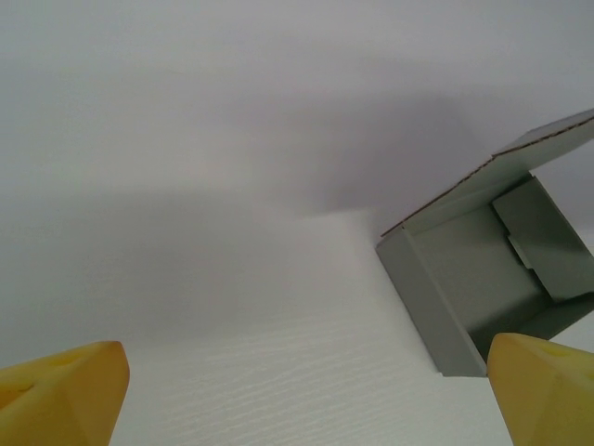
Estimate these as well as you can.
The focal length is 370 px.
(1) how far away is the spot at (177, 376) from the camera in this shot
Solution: 20.7 centimetres
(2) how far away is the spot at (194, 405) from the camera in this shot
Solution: 20.4 centimetres
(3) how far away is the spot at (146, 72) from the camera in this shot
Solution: 27.6 centimetres
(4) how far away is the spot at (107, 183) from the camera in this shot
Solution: 23.6 centimetres
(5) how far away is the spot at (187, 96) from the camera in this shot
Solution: 27.9 centimetres
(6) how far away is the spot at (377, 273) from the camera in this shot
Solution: 27.0 centimetres
